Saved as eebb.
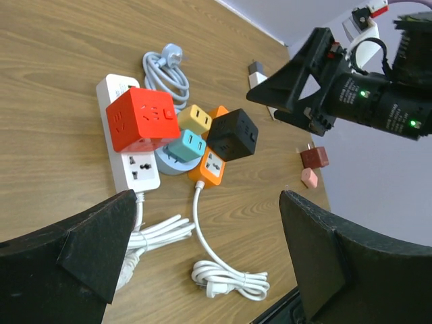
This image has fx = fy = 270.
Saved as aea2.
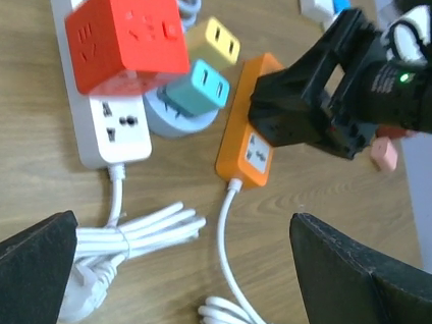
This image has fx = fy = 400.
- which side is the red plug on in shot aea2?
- Left
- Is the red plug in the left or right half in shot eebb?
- Left
